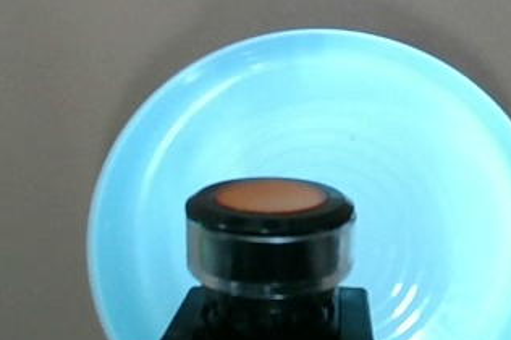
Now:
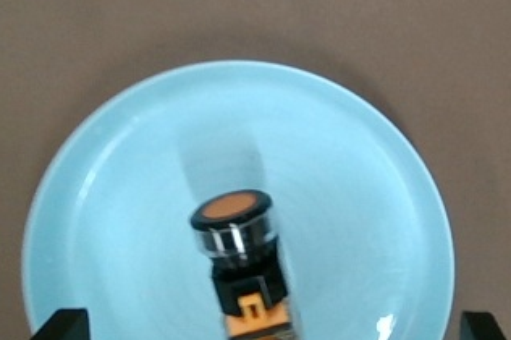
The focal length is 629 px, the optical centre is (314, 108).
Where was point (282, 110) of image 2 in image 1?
[391, 92]
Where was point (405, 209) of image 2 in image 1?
[508, 220]
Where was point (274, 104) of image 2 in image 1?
[383, 84]
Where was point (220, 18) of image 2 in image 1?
out of view
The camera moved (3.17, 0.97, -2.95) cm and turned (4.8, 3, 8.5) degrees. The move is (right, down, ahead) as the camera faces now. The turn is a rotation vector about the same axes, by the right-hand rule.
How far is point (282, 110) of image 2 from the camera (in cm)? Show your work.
Same point in image 1: (391, 92)
Lens distortion: small
With the camera's turn undone = (391, 92) rotated by (-4.8, -3, -8.5) degrees = (359, 136)
Parallax in x = 359 - 282 = 77 px
Pixels from centre = 359 - 314 = 45 px
Depth = (focal length · move right - pixels from centre · move ahead) / parallax = (629 · 3.17 - 45 · (-2.95)) / 77 = (1993.93 - (-132.75)) / 77 = 2126.68 / 77 = 27.6 cm
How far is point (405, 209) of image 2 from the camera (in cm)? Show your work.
Same point in image 1: (508, 220)
Lens distortion: small
With the camera's turn undone = (508, 220) rotated by (-4.8, -3, -8.5) degrees = (494, 245)
Parallax in x = 494 - 405 = 89 px
Pixels from centre = 494 - 314 = 180 px
Depth = (focal length · move right - pixels from centre · move ahead) / parallax = (629 · 3.17 - 180 · (-2.95)) / 89 = (1993.93 - (-531)) / 89 = 2524.93 / 89 = 28.4 cm
